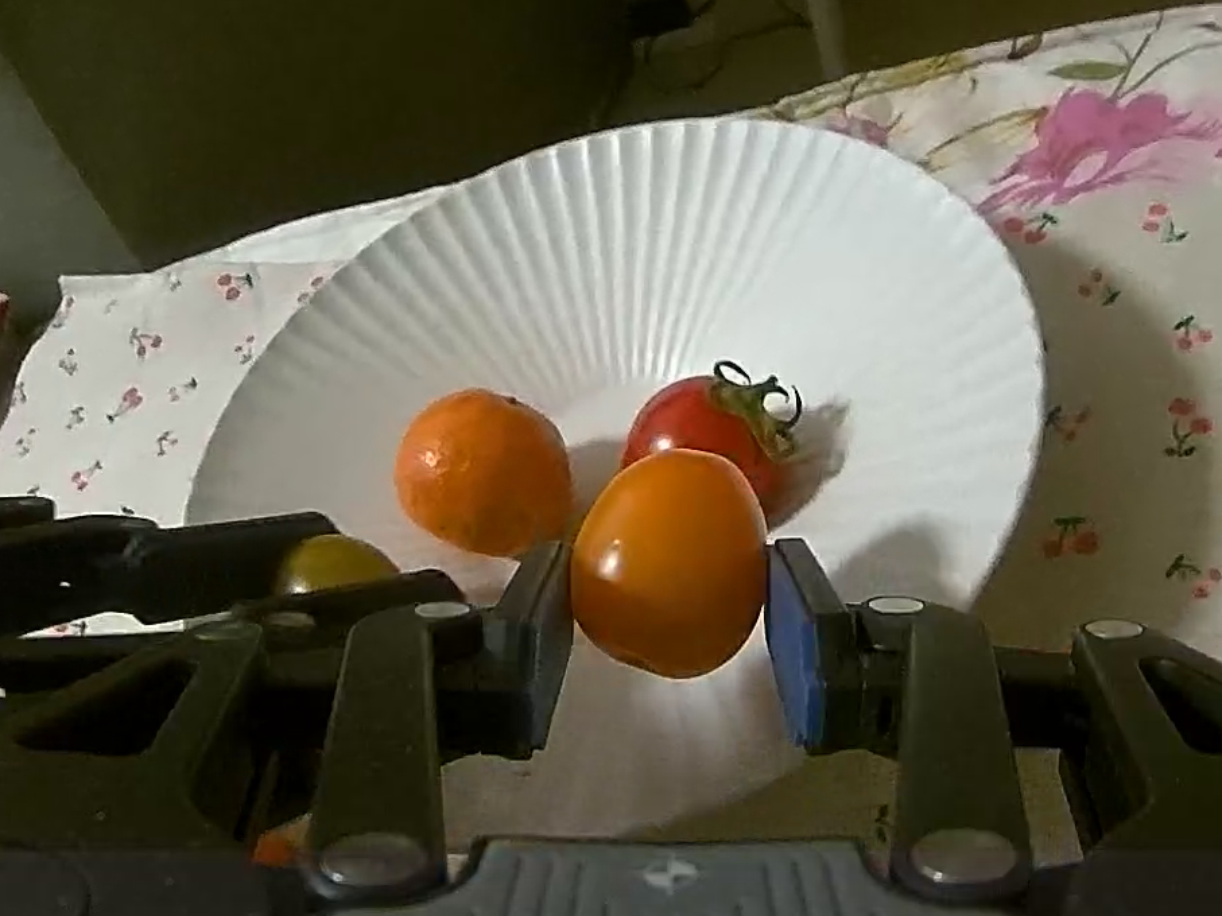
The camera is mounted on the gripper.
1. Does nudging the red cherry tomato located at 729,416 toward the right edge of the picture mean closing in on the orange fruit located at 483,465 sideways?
no
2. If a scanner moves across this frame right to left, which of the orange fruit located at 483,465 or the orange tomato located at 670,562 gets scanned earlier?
the orange tomato
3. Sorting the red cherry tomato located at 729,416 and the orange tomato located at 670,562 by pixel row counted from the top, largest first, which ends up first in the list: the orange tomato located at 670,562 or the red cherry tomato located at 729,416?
the orange tomato
